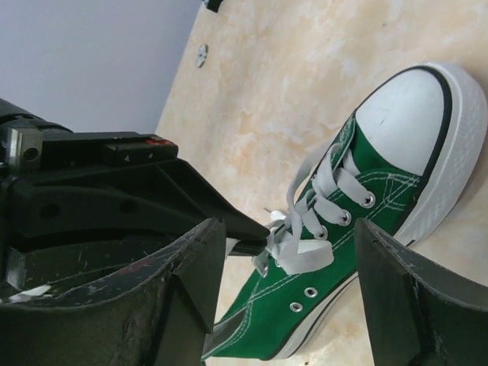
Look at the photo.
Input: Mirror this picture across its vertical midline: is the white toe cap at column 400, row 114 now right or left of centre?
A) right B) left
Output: B
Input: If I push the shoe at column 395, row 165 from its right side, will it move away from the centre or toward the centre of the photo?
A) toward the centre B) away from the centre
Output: A
